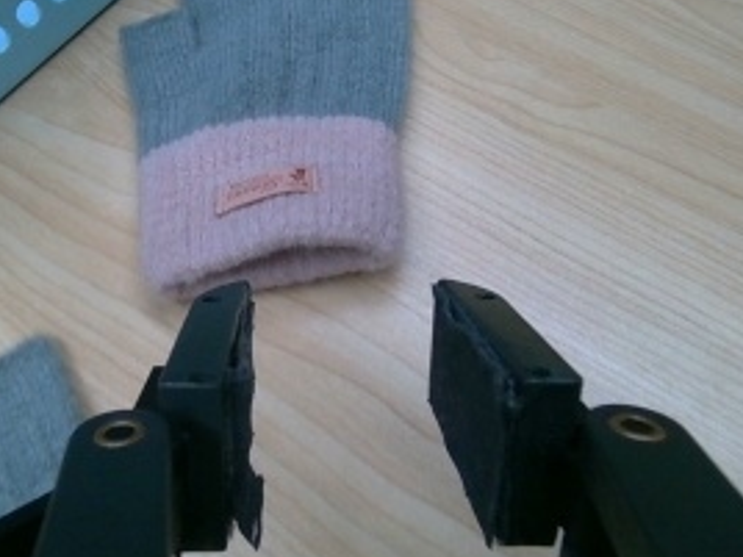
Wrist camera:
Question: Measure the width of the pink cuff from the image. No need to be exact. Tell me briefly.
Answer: Looks like 53 mm.

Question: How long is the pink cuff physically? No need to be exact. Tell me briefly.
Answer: About 79 mm, I think.

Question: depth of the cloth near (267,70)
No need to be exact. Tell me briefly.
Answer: Approximately 209 mm.

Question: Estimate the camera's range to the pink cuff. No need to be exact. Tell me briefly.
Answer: Around 180 mm.

